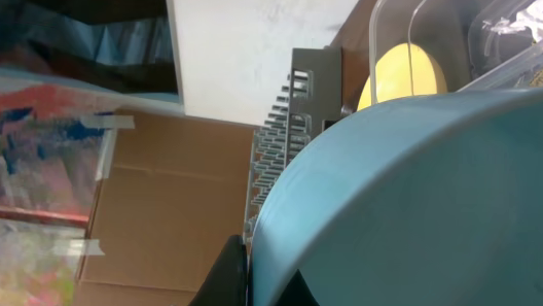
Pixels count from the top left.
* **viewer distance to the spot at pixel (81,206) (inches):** 43.8
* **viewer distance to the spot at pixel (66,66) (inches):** 42.9
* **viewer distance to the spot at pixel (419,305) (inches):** 6.2
